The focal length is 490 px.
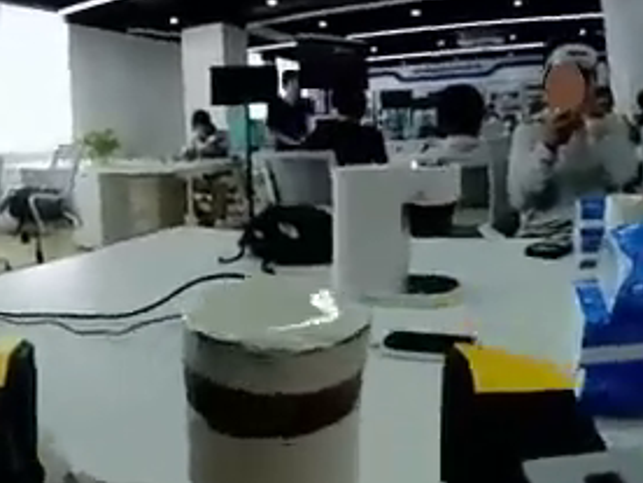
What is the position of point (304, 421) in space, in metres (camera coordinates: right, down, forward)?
(-0.003, 0.054, 0.140)

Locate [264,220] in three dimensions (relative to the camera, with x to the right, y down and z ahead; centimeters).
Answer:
(-11.9, -4.4, 103.3)

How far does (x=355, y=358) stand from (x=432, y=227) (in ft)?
2.005

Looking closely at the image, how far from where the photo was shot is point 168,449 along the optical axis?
40.1 centimetres

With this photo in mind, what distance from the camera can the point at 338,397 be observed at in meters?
0.145

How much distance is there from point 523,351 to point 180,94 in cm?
638.2

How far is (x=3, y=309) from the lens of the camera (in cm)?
67.9

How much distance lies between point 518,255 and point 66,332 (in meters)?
0.852

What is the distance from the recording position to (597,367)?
1.274 ft

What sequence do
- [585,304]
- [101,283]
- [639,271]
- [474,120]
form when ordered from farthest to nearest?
[474,120]
[101,283]
[585,304]
[639,271]

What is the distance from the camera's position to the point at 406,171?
0.732 m

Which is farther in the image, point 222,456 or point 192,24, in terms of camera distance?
point 192,24

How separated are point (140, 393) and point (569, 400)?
1.617 ft

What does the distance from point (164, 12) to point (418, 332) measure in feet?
20.272

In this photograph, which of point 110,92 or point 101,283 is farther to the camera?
point 110,92

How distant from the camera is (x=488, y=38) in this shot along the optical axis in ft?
17.866

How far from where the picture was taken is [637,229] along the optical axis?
1.323ft

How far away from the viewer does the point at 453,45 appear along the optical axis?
5469 mm

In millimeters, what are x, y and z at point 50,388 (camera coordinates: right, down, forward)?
(-287, 178, 471)

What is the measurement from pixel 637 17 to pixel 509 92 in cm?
191.2

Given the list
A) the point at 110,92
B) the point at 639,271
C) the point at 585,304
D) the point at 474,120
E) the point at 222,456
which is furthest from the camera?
the point at 110,92

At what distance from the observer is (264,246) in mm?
1024
